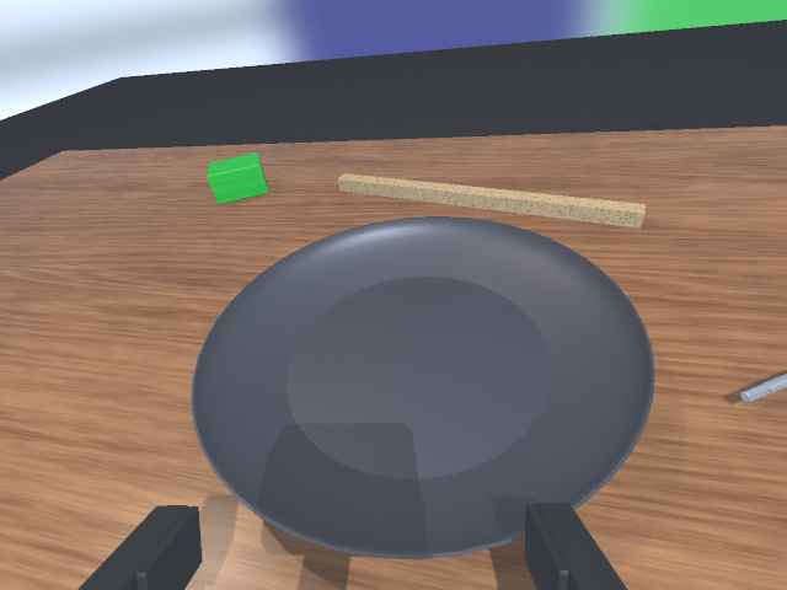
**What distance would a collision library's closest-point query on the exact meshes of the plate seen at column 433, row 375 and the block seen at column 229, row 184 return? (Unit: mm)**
About 155 mm

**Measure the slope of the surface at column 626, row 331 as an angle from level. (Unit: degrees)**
About 45 degrees

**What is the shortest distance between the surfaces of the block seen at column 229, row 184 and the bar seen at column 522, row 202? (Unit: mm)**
About 70 mm

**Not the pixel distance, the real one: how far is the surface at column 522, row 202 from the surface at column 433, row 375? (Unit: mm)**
About 169 mm

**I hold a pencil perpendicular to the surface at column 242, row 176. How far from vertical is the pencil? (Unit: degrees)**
About 89 degrees

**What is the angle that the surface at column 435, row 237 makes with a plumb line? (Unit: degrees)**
About 56 degrees

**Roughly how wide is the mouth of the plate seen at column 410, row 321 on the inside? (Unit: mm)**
About 202 mm

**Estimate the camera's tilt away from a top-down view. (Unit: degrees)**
About 51 degrees

